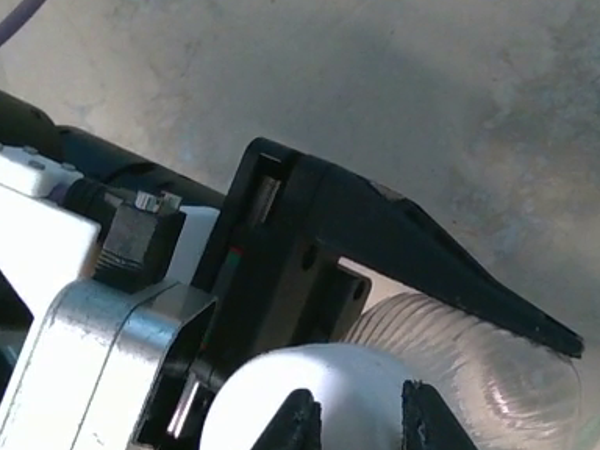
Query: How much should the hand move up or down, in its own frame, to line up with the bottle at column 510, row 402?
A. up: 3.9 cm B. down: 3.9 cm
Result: B.
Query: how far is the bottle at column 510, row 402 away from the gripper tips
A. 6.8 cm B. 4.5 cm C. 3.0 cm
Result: A.
